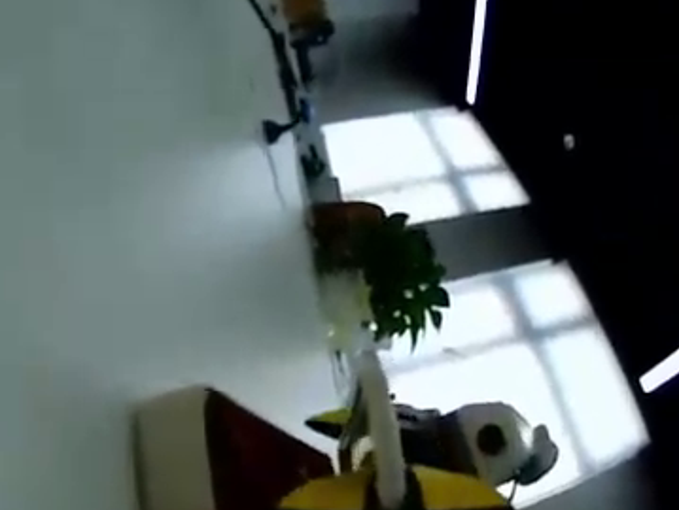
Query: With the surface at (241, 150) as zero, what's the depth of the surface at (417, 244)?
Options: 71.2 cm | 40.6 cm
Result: 71.2 cm
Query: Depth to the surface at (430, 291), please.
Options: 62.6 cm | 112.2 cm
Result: 112.2 cm
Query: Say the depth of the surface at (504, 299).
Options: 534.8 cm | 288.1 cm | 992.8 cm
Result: 288.1 cm
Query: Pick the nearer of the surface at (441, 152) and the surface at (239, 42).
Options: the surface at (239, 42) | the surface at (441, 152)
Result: the surface at (239, 42)
